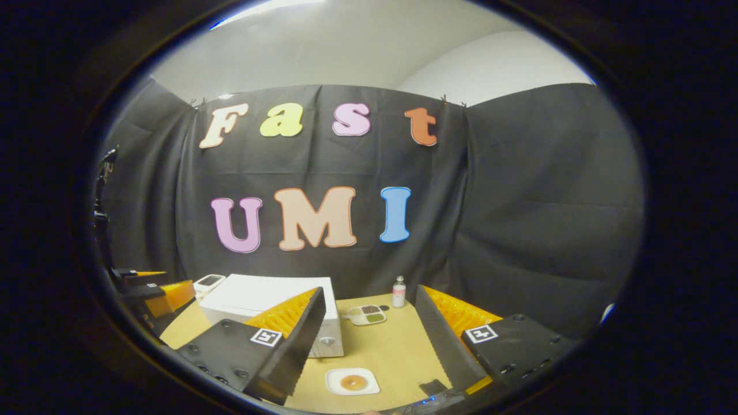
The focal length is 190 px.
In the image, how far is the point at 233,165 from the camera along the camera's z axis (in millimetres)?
683

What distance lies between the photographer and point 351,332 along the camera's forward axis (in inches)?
23.37

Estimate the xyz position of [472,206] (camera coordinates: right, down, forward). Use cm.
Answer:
(59.0, -3.5, 93.9)

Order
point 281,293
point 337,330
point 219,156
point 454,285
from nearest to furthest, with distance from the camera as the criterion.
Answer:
point 337,330, point 281,293, point 219,156, point 454,285

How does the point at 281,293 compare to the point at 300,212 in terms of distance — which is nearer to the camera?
the point at 281,293

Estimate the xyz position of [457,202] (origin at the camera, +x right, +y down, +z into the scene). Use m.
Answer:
(0.520, -0.067, 0.999)

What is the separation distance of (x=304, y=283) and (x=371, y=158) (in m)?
0.701

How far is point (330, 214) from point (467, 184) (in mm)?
822

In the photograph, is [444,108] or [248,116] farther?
[444,108]

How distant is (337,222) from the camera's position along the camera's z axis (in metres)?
0.832

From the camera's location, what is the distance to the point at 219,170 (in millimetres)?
655

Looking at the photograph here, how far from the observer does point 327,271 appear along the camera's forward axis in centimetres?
83.6

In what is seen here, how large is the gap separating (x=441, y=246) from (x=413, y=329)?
0.571m

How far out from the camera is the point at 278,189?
2.503ft

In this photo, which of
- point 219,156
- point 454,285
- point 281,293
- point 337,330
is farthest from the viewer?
point 454,285

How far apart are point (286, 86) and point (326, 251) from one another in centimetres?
108.0

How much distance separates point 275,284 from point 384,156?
813 millimetres

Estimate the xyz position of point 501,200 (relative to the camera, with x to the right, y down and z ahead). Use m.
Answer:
(0.682, -0.066, 0.773)

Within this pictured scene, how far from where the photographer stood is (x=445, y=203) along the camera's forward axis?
3.216 feet

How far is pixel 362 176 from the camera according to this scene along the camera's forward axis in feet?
2.830

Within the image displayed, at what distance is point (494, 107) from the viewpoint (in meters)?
0.793

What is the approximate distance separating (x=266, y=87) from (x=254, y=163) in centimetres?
56.5
